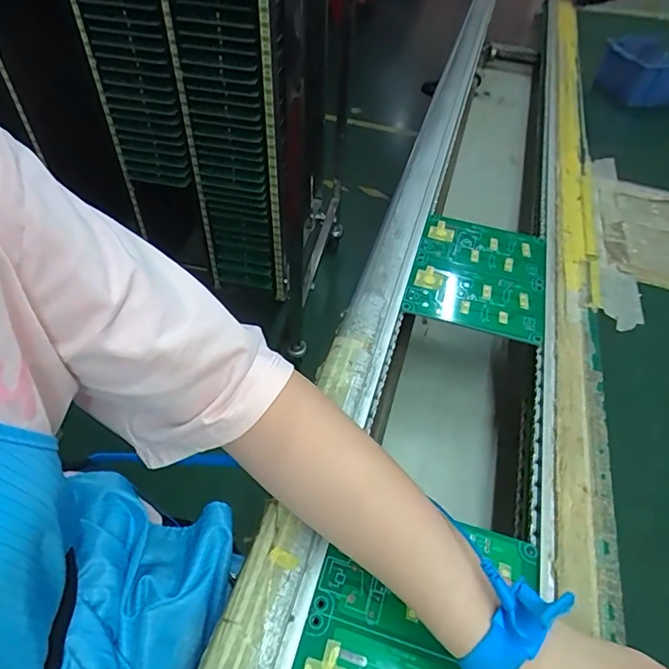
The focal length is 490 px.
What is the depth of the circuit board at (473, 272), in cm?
53.5
